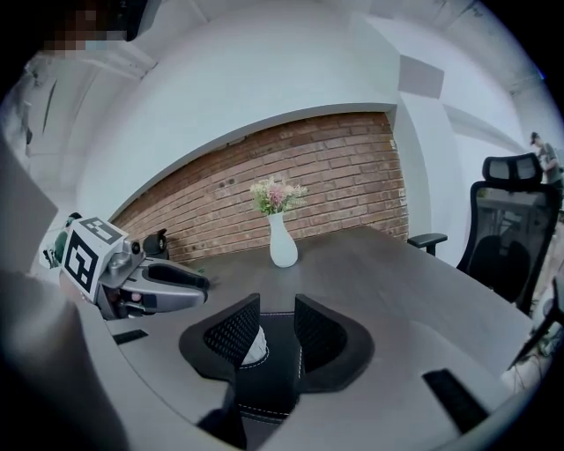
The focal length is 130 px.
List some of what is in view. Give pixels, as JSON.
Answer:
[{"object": "box", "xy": [273, 370]}]

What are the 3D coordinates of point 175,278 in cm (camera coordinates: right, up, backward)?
(-16.8, -8.2, -17.4)

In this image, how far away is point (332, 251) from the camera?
520 mm

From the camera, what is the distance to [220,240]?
2.785 feet

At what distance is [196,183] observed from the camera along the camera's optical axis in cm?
78.8

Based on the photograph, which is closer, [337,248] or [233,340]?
[233,340]

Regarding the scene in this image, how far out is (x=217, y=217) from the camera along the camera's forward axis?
32.28 inches

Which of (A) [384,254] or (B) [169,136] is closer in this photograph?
(A) [384,254]

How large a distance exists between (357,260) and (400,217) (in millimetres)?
620

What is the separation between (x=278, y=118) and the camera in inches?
22.34

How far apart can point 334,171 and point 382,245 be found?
1.548ft

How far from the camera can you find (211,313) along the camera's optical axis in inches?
12.02

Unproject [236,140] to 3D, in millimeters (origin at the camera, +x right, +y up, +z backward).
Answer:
(-266, 534, -705)

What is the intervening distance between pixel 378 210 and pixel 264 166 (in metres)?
0.735

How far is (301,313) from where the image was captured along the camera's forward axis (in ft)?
0.291

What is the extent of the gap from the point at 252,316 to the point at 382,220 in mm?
915

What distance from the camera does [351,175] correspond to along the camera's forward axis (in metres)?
0.687
